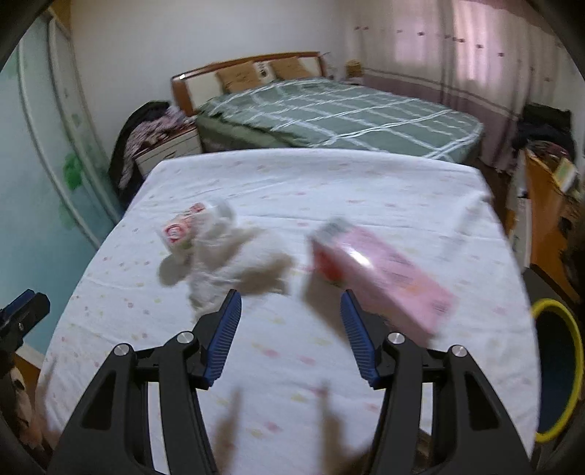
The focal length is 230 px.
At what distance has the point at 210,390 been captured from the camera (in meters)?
0.141

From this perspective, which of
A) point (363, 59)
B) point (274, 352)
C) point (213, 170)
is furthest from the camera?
point (363, 59)

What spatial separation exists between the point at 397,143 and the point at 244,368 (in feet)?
3.181

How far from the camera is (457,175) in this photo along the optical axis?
0.905 ft

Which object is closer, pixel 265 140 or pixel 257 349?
pixel 257 349

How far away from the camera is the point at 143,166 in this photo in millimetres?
1517

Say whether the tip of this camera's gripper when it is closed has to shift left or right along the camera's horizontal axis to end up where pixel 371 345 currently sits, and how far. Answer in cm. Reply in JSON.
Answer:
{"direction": "right", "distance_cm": 3.0}

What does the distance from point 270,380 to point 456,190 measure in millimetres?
340

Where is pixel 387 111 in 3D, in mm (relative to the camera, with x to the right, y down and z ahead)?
(662, -867, 1238)

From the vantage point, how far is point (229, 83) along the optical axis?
5.761ft

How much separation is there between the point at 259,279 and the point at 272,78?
8.617ft

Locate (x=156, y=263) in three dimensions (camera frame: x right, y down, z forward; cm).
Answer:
(-16.4, 3.1, 24.1)

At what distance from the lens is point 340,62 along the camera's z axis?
8.231ft

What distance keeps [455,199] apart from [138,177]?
83.33 inches

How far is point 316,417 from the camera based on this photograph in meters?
0.123

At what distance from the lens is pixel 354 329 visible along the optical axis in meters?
0.091

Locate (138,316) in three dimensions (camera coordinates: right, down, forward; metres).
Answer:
(-0.163, 0.084, 0.191)

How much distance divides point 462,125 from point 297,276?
1697 mm

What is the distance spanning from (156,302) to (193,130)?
189.1cm

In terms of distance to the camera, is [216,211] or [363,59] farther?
[363,59]

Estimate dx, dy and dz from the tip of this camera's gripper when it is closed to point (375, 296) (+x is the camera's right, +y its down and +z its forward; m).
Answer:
(0.058, 0.003, 0.015)

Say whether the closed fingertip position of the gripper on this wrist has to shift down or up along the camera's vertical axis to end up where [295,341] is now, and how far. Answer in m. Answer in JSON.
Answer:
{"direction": "down", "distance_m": 0.046}

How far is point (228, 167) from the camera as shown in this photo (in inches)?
14.02

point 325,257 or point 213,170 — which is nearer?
point 325,257

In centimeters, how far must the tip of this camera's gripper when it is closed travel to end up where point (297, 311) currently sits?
6.3

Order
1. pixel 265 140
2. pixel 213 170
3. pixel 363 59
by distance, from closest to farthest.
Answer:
pixel 213 170
pixel 265 140
pixel 363 59

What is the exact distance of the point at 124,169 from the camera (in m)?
1.487
